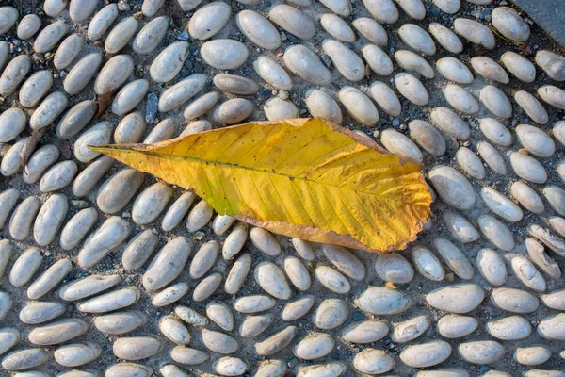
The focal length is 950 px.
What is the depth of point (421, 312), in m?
0.62
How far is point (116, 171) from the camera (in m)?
0.63
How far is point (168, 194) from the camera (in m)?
0.62
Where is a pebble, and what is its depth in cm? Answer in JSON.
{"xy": [111, 301], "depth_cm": 61.6}
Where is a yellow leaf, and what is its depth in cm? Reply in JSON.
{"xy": [294, 181], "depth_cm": 58.5}
